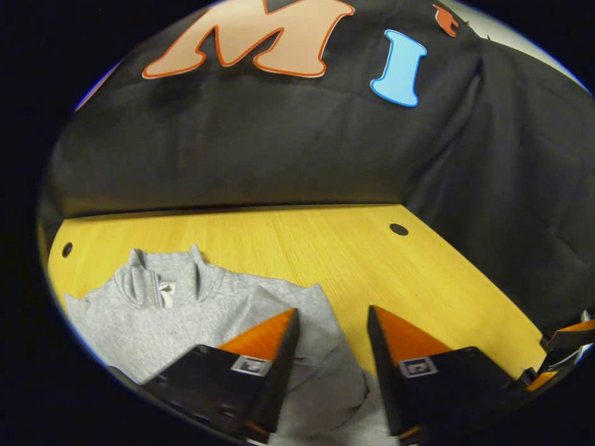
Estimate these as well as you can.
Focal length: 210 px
[INFO] point (387, 89) vs the grey fleece sweatshirt at pixel (187, 308) farther: point (387, 89)
[INFO] more remote of point (256, 253) and point (443, 127): point (443, 127)
[INFO] point (459, 172) depth from viewpoint: 441mm
[INFO] farther from camera (point (180, 272) vs point (354, 225)): point (354, 225)
[INFO] depth to point (435, 225): 570mm
[INFO] the grey fleece sweatshirt at pixel (187, 308)–point (180, 272) distance: 61mm
